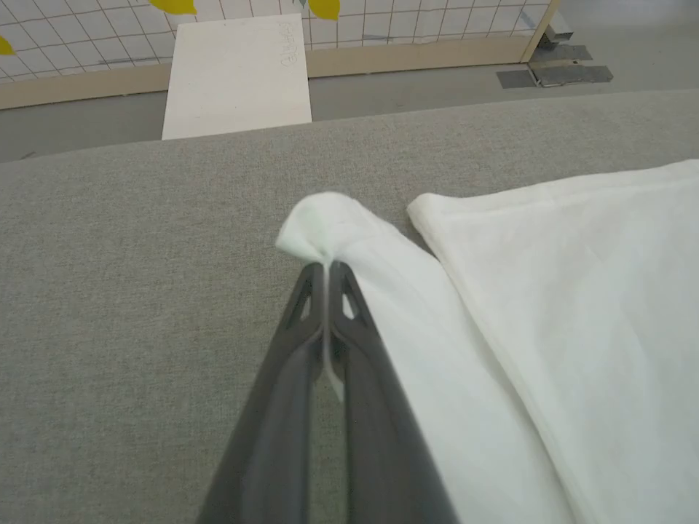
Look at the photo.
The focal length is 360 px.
Prompt: What depth does the camera see the white box at column 236, row 73 at? Give it in mm. Number only.
Response: 554

Prompt: What depth does the camera see the spot at column 583, row 169 at? Give it in mm. Number only.
Response: 222

Prompt: What depth does the camera see the spot at column 349, row 114 at? Give it in mm. Number only.
Response: 720

Prompt: What depth does the camera see the spot at column 35, row 505 at? Give it in mm. Number only.
Response: 137

Prompt: What depth does the camera see the spot at column 642, row 395 at? Give it in mm. Number only.
Response: 164

Prompt: What depth does the camera see the spot at column 145, row 64 at? Give it in mm. Number only.
Response: 653

Prompt: distance from camera to the spot at column 573, row 493? Give it in mm. Number only.
Response: 148

